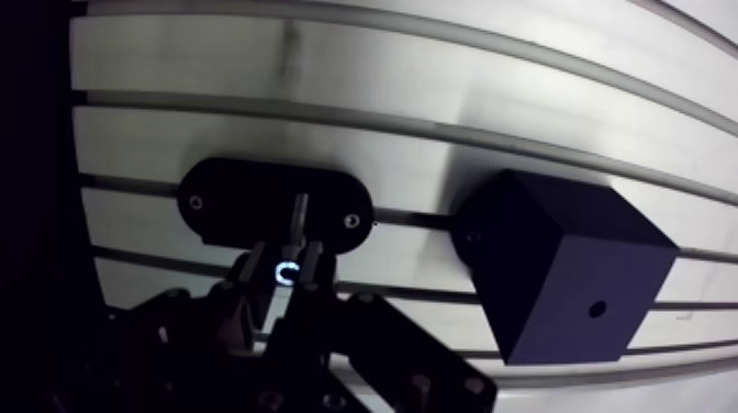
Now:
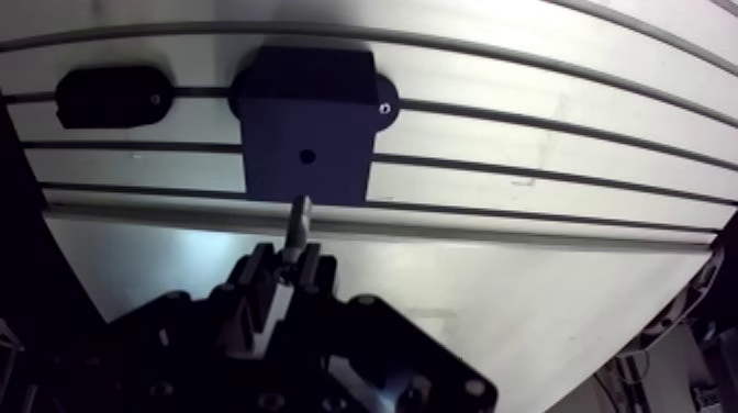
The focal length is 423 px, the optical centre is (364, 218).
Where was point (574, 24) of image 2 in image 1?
out of view
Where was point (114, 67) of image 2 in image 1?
[285, 165]
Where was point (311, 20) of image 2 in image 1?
[563, 143]
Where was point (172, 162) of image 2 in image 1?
hidden
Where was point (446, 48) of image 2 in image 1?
[664, 185]
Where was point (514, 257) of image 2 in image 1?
[659, 392]
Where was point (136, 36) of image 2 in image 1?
[333, 126]
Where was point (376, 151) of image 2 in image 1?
hidden
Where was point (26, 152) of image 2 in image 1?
[97, 262]
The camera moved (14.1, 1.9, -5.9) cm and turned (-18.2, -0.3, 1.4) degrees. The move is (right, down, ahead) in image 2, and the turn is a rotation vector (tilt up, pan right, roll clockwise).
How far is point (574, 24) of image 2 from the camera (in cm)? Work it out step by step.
Same point in image 1: out of view, so can't triangulate
Depth ≈ 24.1 cm
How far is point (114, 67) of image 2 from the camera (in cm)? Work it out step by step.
Same point in image 1: (285, 165)
Lens distortion: too large to triangulate
Depth ≈ 25.2 cm
